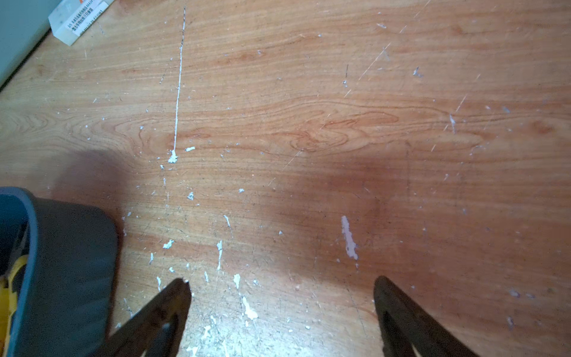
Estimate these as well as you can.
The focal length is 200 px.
The distance between the lens and point x=54, y=240 is 13.8 cm.
The front-to-back separation from point x=319, y=228 back to point x=66, y=100 is 11.5 cm.
The camera is separated from point x=186, y=152 by 19.4 cm.
A straight line from point x=54, y=240 to point x=463, y=336 would be 26.8 cm long.
The estimated depth of point x=505, y=258 from the camera is 11.8 cm.
From the look of it, point x=463, y=336 is 11.6 cm from the camera.
